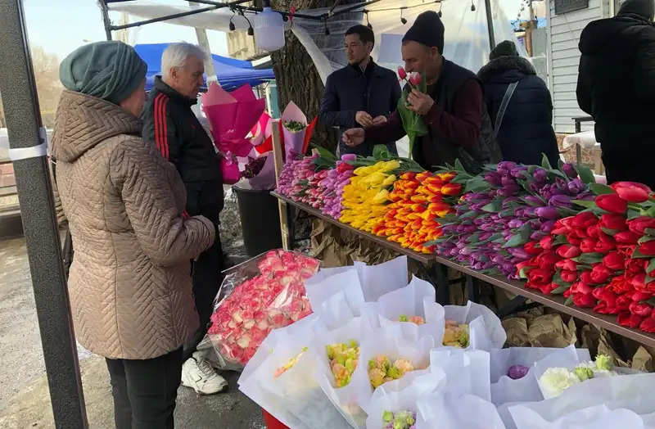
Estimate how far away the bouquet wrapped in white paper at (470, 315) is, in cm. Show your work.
Endpoints: (443, 306), (502, 347)
Physical span ≈ 19.8 cm
Span in the image = √((502 − 443)² + (347 − 306)²) = 72 px
Focal length ≈ 540 px
Depth = focal length × physical span ÷ span in the image = 540 × 19.8 ÷ 72 = 148.5 cm
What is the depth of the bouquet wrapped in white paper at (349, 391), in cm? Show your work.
Endpoints: (360, 317), (353, 428)
Physical span ≈ 27.6 cm
Span in the image = √((360 − 353)² + (428 − 317)²) = 111 px
Depth = focal length × physical span ÷ span in the image = 540 × 27.6 ÷ 111 = 134.3 cm
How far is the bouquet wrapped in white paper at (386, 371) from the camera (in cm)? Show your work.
Endpoints: (358, 404), (432, 337)
Physical span ≈ 24.6 cm
Span in the image = √((432 − 358)² + (404 − 337)²) = 100 px
Depth = focal length × physical span ÷ span in the image = 540 × 24.6 ÷ 100 = 132.8 cm
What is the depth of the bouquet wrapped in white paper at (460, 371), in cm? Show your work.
Endpoints: (430, 364), (490, 364)
Physical span ≈ 12.9 cm
Span in the image = 490 − 430 = 60 px
Depth = focal length × physical span ÷ span in the image = 540 × 12.9 ÷ 60 = 116.1 cm
